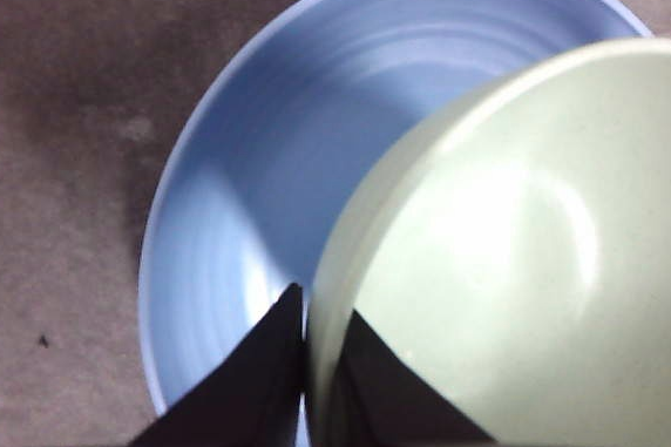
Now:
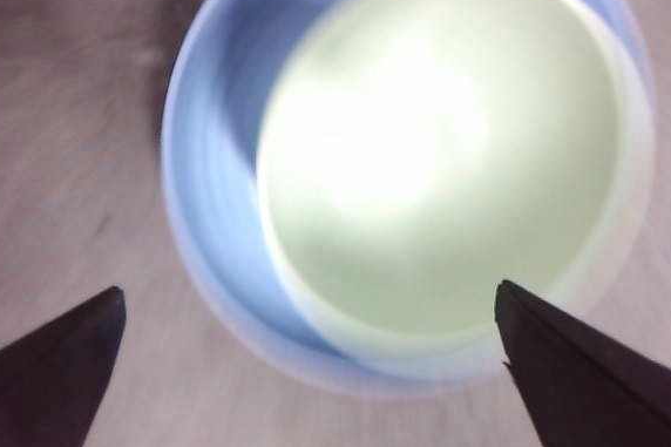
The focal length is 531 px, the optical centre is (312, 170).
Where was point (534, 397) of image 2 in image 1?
on the gripper
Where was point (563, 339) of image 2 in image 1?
on the gripper
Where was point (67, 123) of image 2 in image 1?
[15, 205]
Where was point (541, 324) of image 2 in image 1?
on the gripper
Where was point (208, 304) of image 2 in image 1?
out of view
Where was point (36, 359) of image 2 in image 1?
on the gripper
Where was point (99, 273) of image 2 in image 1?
[34, 402]
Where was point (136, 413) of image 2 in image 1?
out of view
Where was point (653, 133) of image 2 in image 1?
out of view
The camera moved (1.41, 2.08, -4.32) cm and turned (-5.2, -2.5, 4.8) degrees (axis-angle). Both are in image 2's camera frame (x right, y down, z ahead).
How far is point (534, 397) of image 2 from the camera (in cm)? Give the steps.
In image 1: it moves with the camera, so can't triangulate
Depth by eye ≈ 10.5 cm
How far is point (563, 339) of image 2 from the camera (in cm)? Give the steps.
In image 1: it moves with the camera, so can't triangulate
Depth by eye ≈ 9.3 cm
